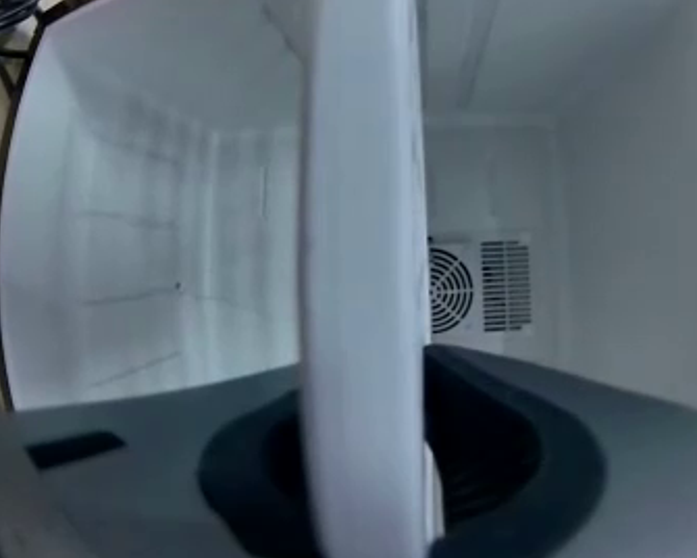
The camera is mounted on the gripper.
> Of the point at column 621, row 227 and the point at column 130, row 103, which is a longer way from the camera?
the point at column 130, row 103
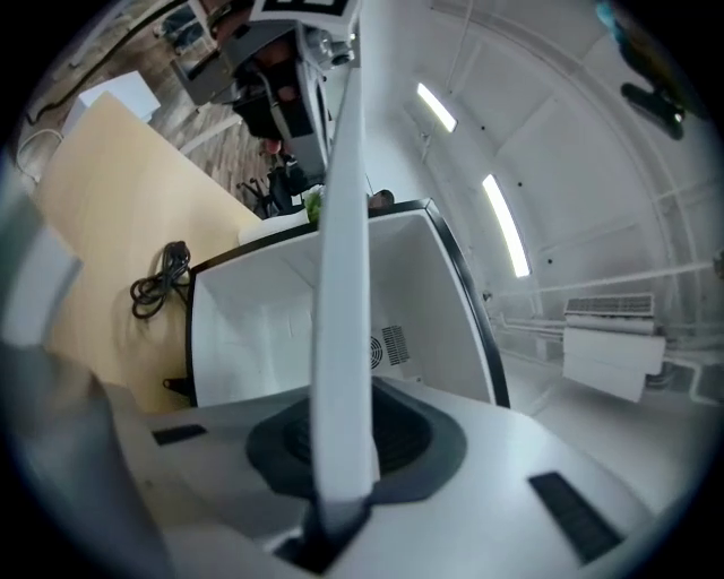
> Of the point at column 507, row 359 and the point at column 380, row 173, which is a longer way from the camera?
the point at column 380, row 173
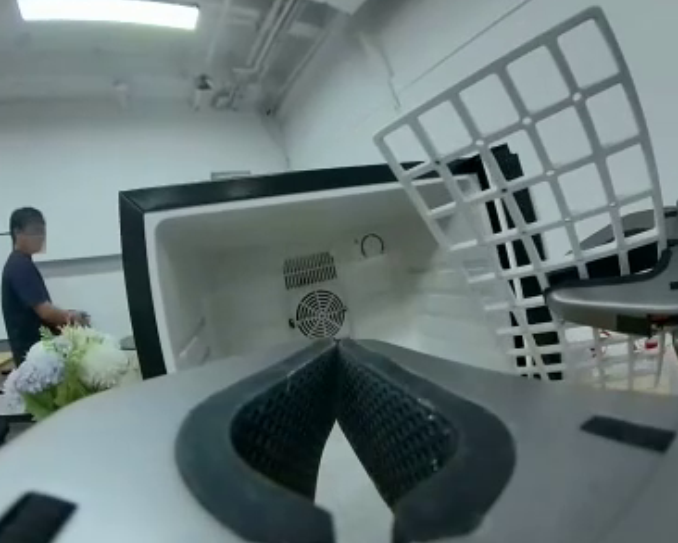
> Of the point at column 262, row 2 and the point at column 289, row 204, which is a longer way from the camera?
the point at column 262, row 2
